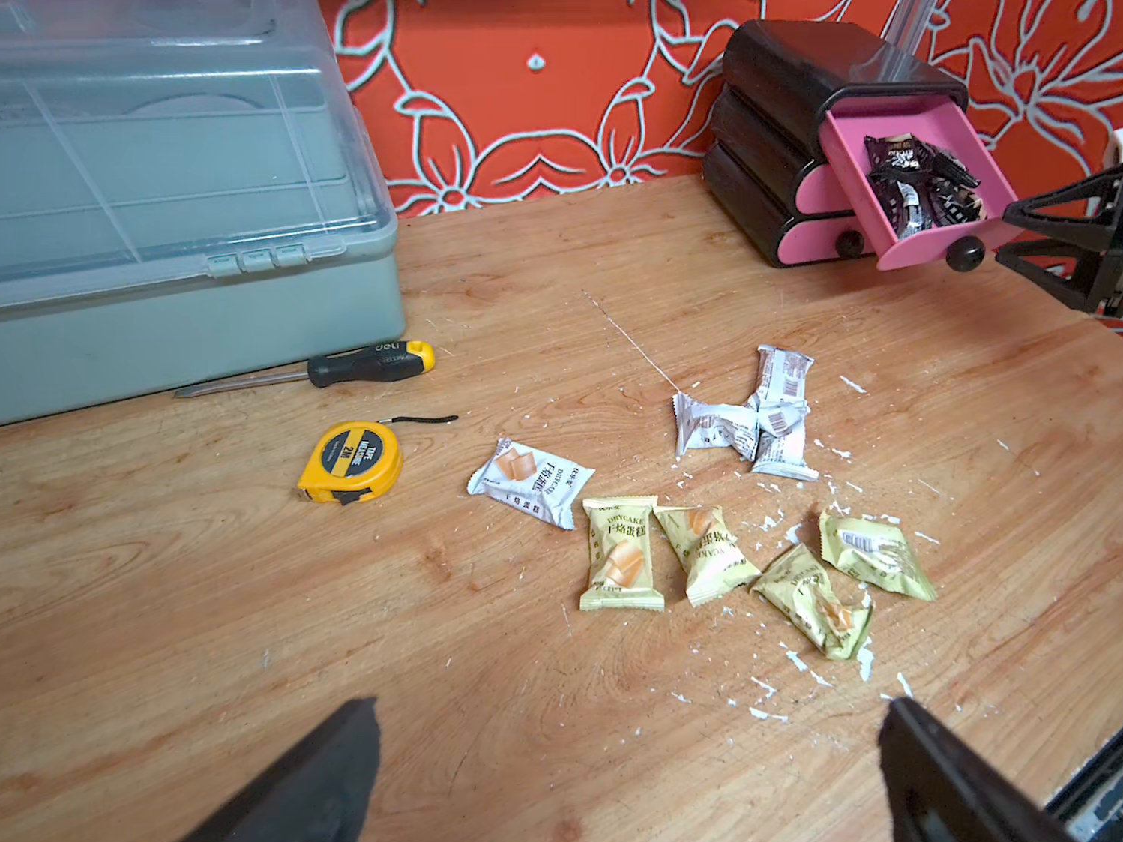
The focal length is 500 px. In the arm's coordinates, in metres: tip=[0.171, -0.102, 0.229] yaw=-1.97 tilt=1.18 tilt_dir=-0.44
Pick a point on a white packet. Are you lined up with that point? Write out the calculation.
White packet: at (537, 482)
Spot straight below the gripper: (577, 832)
Error right in the picture ≈ -0.040 m
Error up in the picture ≈ 0.192 m
Picture right, in the arm's axes = (cos(yaw), sin(yaw)) = (cos(-1.97), sin(-1.97)) = (-0.389, -0.921)
Picture up, in the arm's axes = (-sin(yaw), cos(yaw)) = (0.921, -0.389)
Move = error right * picture right + error up * picture up = -0.040 * (-0.389, -0.921) + 0.192 * (0.921, -0.389) = (0.192, -0.038) m
Target = tip + move = (0.171, -0.102) + (0.192, -0.038) = (0.363, -0.140) m
Length of the move = sqrt(0.192^2 + (-0.038)^2) = 0.196 m
Lined up (within 0.02 m)? 0.196 >= 0.02, so no
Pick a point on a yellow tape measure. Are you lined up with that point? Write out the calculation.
Yellow tape measure: at (353, 470)
Spot straight below the gripper: (577, 832)
Error right in the picture ≈ -0.168 m
Error up in the picture ≈ 0.191 m
Picture right, in the arm's axes = (cos(yaw), sin(yaw)) = (cos(-1.97), sin(-1.97)) = (-0.389, -0.921)
Picture up, in the arm's axes = (-sin(yaw), cos(yaw)) = (0.921, -0.389)
Move = error right * picture right + error up * picture up = -0.168 * (-0.389, -0.921) + 0.191 * (0.921, -0.389) = (0.241, 0.080) m
Target = tip + move = (0.171, -0.102) + (0.241, 0.080) = (0.412, -0.022) m
Length of the move = sqrt(0.241^2 + 0.080^2) = 0.254 m
Lined up (within 0.02 m)? 0.254 >= 0.02, so no
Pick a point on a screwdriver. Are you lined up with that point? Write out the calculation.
Screwdriver: at (393, 361)
Spot straight below the gripper: (577, 832)
Error right in the picture ≈ -0.171 m
Error up in the picture ≈ 0.295 m
Picture right, in the arm's axes = (cos(yaw), sin(yaw)) = (cos(-1.97), sin(-1.97)) = (-0.389, -0.921)
Picture up, in the arm's axes = (-sin(yaw), cos(yaw)) = (0.921, -0.389)
Move = error right * picture right + error up * picture up = -0.171 * (-0.389, -0.921) + 0.295 * (0.921, -0.389) = (0.338, 0.043) m
Target = tip + move = (0.171, -0.102) + (0.338, 0.043) = (0.509, -0.059) m
Length of the move = sqrt(0.338^2 + 0.043^2) = 0.341 m
Lined up (within 0.02 m)? 0.341 >= 0.02, so no
